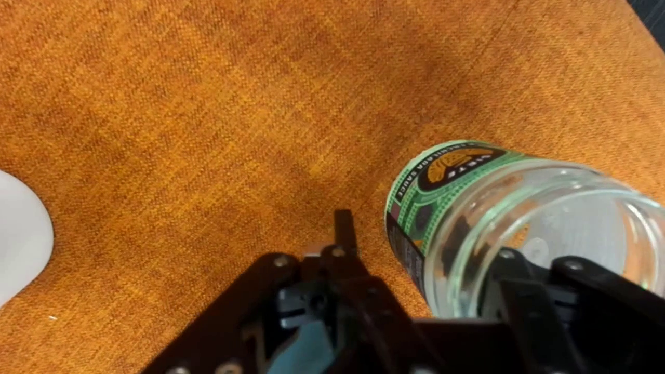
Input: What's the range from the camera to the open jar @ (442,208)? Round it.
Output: About 16 cm.
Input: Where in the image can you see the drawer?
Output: I'd need a view that shows the drawer, and this one doesn't.
